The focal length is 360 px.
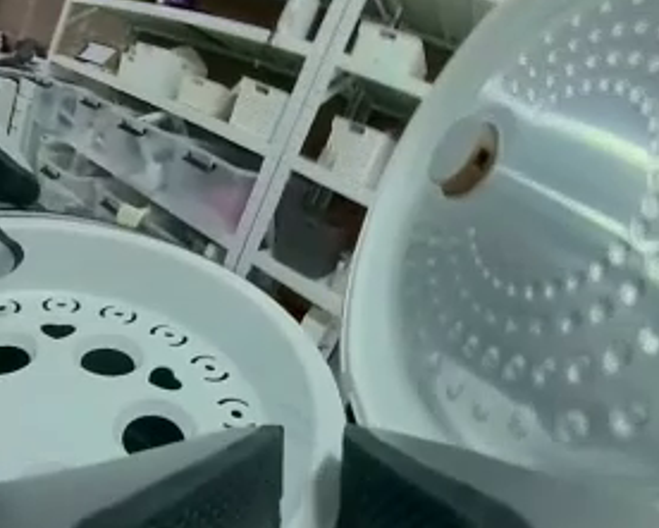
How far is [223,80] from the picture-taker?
202.6cm

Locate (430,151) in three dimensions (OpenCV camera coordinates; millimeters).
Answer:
(64, -70, 217)

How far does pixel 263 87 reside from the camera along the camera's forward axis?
137.5 centimetres

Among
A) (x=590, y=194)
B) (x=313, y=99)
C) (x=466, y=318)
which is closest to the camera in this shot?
(x=590, y=194)

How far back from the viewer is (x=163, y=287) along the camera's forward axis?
0.562 ft

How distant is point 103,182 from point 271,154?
1037mm

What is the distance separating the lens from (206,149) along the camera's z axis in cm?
145.2

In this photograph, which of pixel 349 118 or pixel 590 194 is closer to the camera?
pixel 590 194

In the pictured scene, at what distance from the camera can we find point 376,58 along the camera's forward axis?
1.188m

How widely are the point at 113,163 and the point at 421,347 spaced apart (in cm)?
192.2

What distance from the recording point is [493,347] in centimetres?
12.8

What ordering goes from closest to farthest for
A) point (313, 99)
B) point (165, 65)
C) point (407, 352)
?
point (407, 352)
point (313, 99)
point (165, 65)

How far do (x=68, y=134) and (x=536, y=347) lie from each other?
95.14 inches

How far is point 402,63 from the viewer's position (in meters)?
1.174

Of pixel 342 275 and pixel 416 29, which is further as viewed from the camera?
pixel 416 29

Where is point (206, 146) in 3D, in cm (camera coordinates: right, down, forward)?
(-55.2, -52.7, 151.9)

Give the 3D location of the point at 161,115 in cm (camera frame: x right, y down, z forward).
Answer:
(-80.7, -71.2, 155.0)

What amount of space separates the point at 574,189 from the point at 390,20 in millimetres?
1886

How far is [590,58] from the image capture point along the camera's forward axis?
12.6 cm

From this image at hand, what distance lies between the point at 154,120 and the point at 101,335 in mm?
1692

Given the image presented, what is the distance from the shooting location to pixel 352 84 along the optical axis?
1475 mm

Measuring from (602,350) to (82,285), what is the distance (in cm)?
23.6

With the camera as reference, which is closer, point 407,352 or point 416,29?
point 407,352
